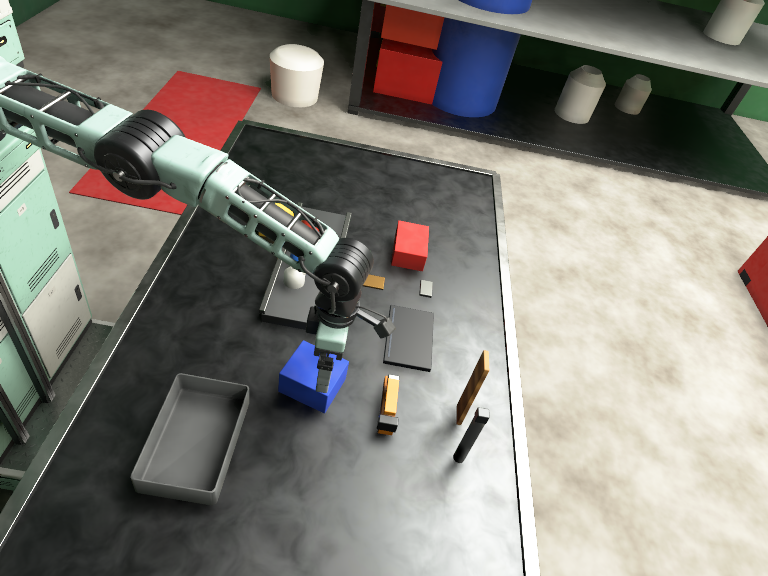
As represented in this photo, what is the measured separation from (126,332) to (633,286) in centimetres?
250.3

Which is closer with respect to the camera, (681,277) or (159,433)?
(159,433)

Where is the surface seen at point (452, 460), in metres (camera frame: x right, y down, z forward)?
(0.125, 0.314, 0.991)

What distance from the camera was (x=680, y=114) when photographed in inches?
171.33

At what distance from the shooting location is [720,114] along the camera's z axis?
14.757 feet

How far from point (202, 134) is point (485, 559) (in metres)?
2.836

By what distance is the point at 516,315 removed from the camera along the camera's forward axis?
2.511 meters

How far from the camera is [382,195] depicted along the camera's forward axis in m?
1.530

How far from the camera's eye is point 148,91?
3.332m

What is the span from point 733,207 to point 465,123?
6.038 ft

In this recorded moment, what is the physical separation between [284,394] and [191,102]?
9.259ft

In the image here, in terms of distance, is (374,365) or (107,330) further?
(107,330)

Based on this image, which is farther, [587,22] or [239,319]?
[587,22]

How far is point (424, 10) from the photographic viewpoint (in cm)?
307.1

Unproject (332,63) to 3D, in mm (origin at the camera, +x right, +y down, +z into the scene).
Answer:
(-384, -1672, 4057)

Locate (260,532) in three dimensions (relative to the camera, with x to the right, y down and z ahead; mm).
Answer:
(-192, 381, 848)

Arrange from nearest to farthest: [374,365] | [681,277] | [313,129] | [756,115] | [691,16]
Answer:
[374,365] < [681,277] < [313,129] < [691,16] < [756,115]

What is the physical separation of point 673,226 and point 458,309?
2591 millimetres

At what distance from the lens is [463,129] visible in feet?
11.647

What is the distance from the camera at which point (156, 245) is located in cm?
243.0

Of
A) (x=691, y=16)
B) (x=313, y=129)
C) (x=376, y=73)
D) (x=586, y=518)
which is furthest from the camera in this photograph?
(x=691, y=16)

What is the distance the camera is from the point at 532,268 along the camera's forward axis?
9.092ft

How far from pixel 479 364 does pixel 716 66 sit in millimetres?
3228
